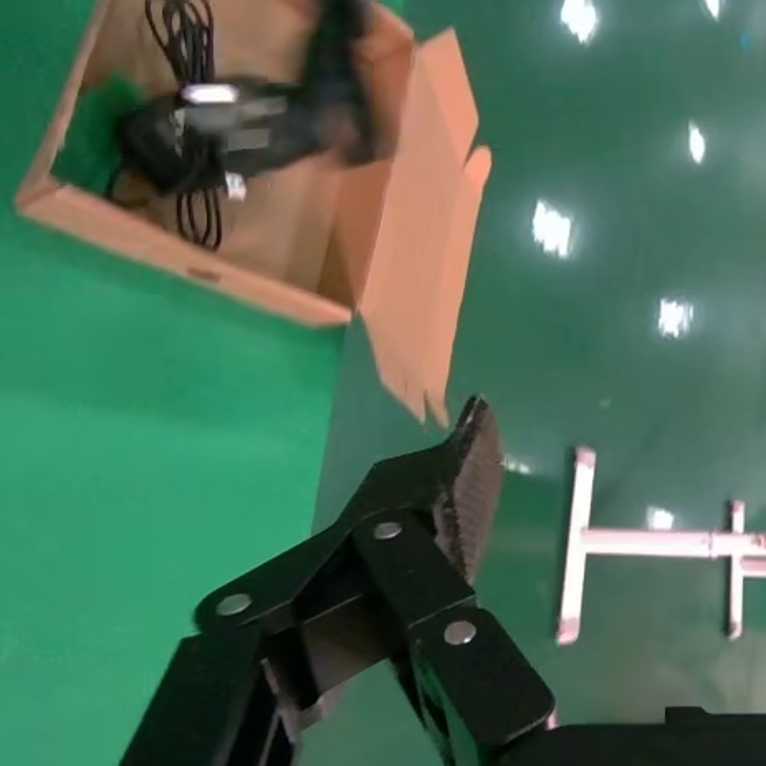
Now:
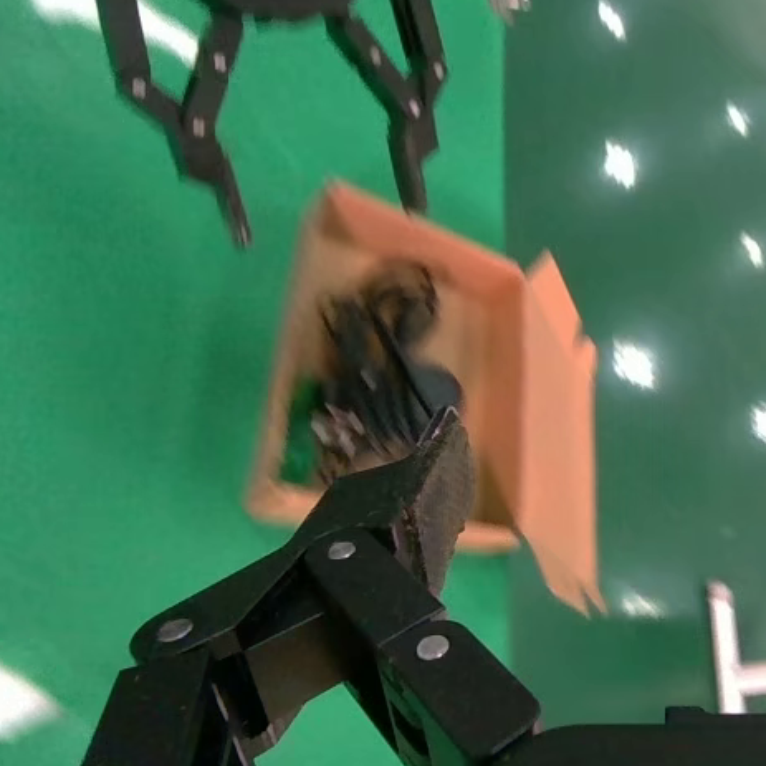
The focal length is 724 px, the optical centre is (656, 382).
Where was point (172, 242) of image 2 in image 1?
out of view
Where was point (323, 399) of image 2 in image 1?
[136, 108]
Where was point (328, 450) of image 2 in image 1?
[137, 165]
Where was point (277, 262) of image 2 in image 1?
out of view
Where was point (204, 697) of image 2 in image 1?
on the gripper
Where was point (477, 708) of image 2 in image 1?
on the gripper
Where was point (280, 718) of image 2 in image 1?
on the gripper
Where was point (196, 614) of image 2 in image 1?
on the gripper
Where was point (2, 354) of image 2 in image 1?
out of view
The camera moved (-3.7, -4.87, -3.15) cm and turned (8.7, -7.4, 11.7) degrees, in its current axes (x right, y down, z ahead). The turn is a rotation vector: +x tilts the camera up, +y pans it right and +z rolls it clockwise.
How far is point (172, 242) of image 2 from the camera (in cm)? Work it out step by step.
In image 1: out of view, so can't triangulate
Depth ≈ 46.1 cm
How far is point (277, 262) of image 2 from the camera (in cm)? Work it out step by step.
In image 1: out of view, so can't triangulate
Depth ≈ 51.7 cm
